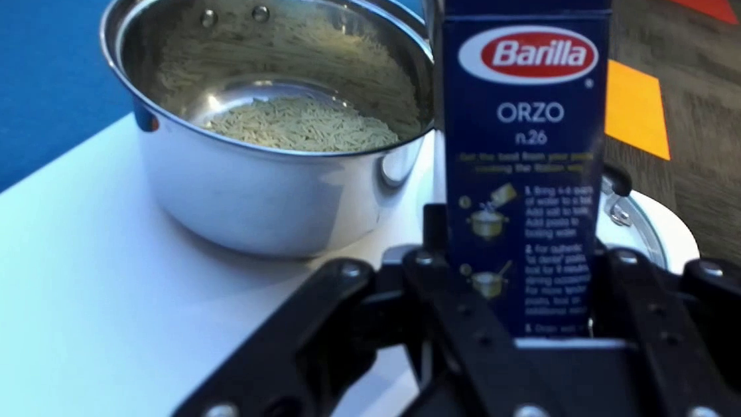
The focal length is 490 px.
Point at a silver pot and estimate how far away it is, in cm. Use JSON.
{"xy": [263, 198], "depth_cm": 22.4}
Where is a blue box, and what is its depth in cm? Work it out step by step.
Pixel: (529, 98)
Edges: (445, 135), (603, 139)
Size in pixels = sqrt((603 - 445)^2 + (139 - 135)^2) = 158 px
Physical size ≈ 4.0 cm
Depth = focal length * physical size / size in pixels = 490 * 4.0 / 158 = 12.4 cm
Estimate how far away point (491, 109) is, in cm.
12.2
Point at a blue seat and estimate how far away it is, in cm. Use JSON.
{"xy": [36, 72], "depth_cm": 59.3}
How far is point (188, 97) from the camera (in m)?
0.308
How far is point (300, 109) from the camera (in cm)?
35.3
